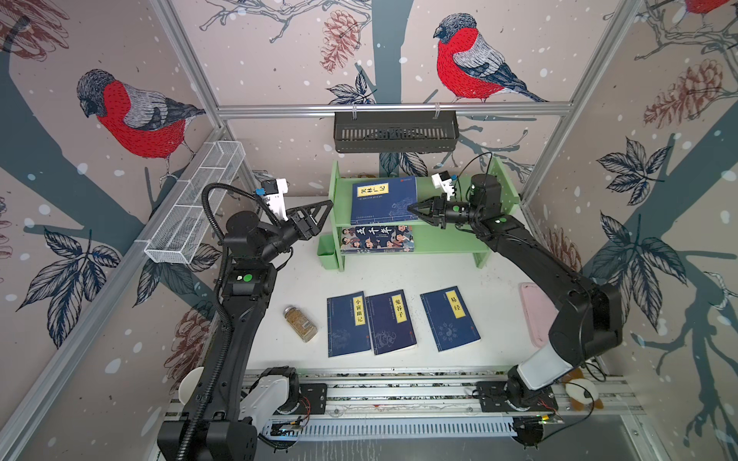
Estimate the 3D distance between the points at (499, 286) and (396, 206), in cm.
49.6
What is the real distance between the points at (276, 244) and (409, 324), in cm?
49.0
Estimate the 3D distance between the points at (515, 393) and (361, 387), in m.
0.392
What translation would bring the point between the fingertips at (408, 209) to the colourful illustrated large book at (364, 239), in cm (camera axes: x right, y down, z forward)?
-12.2, 8.9, 15.5
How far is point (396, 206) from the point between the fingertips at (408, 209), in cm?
3.3
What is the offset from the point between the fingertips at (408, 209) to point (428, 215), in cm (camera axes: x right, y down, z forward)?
4.6, 1.7, -4.4
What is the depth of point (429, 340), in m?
0.844
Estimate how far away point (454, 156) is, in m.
1.118
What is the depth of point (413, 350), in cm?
82.5
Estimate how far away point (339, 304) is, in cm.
91.1
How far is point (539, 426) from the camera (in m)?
0.712
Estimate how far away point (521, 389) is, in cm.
65.4
